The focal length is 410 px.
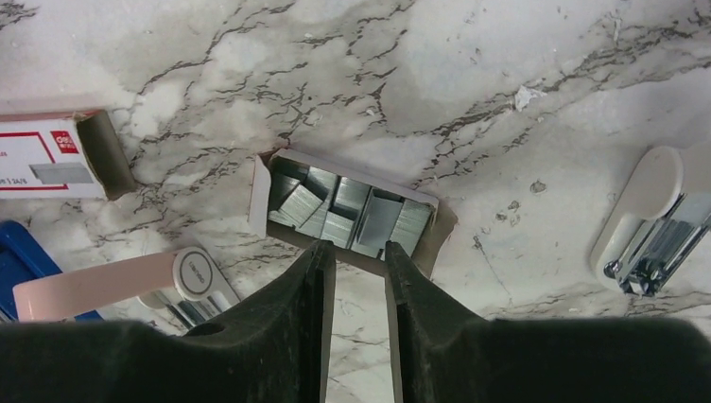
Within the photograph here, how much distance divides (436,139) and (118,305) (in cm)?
20.7

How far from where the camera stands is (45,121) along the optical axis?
168 mm

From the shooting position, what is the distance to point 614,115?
141 mm

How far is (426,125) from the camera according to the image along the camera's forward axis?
0.15 meters

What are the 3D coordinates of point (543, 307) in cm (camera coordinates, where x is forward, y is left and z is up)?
(18.9, -8.9, -5.0)

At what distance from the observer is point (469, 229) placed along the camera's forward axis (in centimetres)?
17.5

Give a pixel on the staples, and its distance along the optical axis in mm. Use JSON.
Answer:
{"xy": [349, 211], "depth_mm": 173}

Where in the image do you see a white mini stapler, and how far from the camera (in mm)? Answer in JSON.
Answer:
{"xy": [674, 215], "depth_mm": 135}

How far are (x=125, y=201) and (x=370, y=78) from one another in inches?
5.33

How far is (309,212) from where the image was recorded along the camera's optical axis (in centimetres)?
17.0

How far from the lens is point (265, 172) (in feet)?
0.52

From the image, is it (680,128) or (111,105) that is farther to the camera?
(111,105)

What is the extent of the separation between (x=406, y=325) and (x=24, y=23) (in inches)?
7.45

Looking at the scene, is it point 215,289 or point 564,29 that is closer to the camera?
point 564,29

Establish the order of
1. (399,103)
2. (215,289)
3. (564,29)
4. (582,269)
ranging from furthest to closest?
(215,289)
(582,269)
(399,103)
(564,29)

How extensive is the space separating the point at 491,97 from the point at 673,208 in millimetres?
71

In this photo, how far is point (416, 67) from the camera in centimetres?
14.5

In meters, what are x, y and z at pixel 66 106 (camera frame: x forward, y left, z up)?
(0.180, 0.124, 0.041)

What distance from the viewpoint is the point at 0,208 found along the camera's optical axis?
0.22 metres
